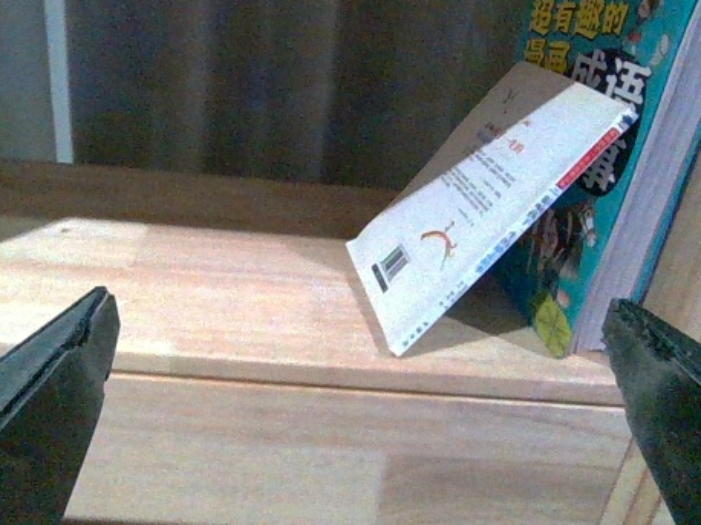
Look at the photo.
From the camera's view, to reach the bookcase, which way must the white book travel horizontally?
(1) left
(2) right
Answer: 1
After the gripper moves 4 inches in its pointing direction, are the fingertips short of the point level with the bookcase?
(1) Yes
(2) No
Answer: 1
